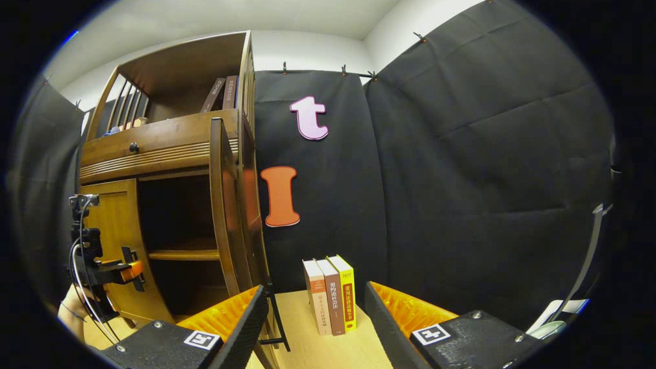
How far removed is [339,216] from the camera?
1.027 m

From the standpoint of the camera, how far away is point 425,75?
861 mm

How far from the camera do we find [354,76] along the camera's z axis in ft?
4.184

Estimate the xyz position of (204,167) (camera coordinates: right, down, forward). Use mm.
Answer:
(-281, -45, 413)

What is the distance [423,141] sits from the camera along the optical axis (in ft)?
3.009

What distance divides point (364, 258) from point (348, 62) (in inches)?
90.99

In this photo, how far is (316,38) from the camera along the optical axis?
204.2 cm

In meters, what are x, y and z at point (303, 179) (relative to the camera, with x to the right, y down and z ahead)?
(-0.119, -0.027, 1.015)

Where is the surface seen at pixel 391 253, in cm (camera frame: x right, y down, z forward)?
(35.6, 42.1, 104.5)

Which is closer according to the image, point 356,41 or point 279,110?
point 279,110

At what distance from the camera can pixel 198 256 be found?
1.304 ft

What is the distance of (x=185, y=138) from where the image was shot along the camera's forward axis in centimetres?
40.6

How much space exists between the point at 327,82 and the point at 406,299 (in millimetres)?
1379

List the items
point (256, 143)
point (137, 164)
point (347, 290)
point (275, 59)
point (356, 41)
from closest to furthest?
point (137, 164) → point (347, 290) → point (256, 143) → point (275, 59) → point (356, 41)

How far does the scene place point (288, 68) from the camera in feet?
4.043

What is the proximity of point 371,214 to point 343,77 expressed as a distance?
40.68 inches

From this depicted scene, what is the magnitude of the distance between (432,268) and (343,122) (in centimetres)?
99.3

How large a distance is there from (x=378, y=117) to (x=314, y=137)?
45.8cm

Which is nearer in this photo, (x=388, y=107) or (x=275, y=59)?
(x=388, y=107)

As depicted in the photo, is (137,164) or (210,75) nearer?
(137,164)

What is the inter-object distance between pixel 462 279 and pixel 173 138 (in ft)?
3.775

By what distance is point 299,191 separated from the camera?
99.9 cm

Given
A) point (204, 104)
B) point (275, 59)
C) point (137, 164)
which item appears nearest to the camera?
point (137, 164)
